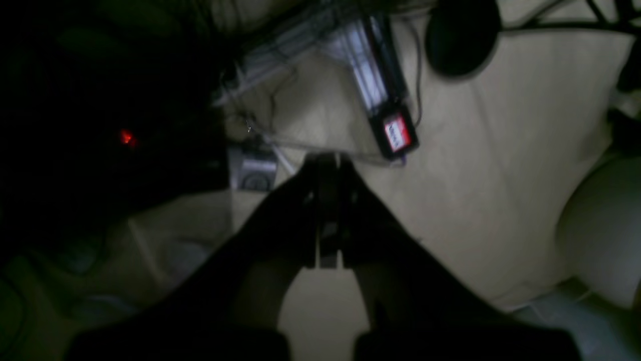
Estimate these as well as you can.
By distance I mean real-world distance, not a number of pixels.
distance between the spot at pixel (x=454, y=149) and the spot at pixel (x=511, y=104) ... 64 millimetres.
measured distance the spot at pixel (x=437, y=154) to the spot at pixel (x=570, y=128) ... 145 millimetres.
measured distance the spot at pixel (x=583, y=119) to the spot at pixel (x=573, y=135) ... 17 millimetres.
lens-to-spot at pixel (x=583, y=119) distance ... 269 millimetres.
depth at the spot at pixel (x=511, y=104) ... 248 millimetres.
